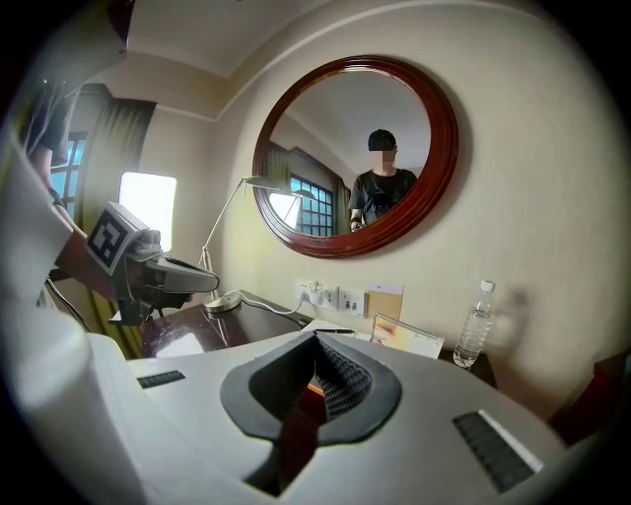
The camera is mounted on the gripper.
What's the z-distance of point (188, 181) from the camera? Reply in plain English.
Point (188, 181) is at a depth of 76.3 cm.
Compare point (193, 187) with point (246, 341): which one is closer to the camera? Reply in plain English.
Looking at point (193, 187) and point (246, 341), the camera sits closer to point (246, 341).
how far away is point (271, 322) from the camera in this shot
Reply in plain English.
In camera coordinates, point (271, 322) has a depth of 51.8 cm.
